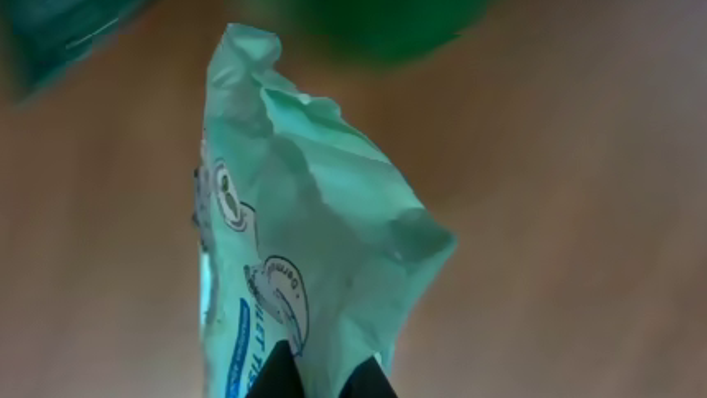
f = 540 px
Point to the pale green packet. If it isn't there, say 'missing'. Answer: column 295, row 239
